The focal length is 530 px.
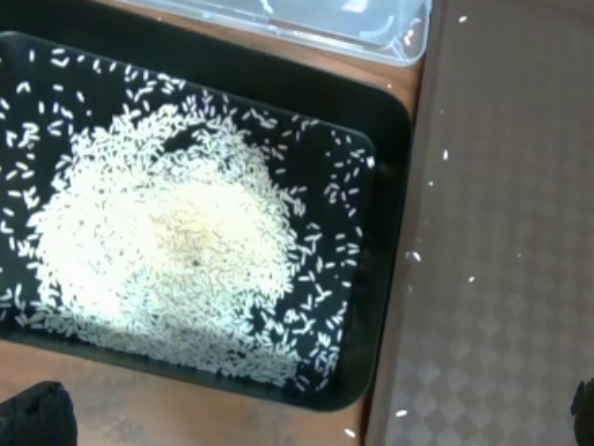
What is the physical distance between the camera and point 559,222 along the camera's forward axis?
1.155 ft

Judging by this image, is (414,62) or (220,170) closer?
(220,170)

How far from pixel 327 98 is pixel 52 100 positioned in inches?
6.51

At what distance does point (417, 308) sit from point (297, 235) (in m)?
0.086

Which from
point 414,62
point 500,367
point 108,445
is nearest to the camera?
point 108,445

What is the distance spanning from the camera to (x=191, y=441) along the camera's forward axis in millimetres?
283

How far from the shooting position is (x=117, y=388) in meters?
0.284

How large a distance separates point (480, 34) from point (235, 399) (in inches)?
12.16

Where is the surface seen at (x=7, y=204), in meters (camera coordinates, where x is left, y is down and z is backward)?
(0.160, -0.010, -0.298)

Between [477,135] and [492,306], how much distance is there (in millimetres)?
119

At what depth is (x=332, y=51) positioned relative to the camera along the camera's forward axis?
0.363 m

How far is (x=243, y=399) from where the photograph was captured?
0.959ft

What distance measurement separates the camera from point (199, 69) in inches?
12.98

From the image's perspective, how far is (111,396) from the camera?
283 mm

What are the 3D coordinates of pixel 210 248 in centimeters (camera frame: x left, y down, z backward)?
(4.9, 1.4, -30.5)

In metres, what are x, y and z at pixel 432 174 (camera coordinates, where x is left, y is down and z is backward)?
(-0.090, -0.032, -0.347)

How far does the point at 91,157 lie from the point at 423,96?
0.218m

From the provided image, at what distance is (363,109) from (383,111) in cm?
1.3

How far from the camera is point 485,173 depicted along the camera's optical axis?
0.354 m

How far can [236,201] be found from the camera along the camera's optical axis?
1.041 feet

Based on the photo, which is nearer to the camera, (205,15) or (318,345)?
(318,345)

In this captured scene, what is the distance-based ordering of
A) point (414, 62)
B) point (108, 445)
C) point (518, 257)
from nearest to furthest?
point (108, 445) → point (518, 257) → point (414, 62)

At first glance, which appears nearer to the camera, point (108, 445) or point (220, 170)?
point (108, 445)
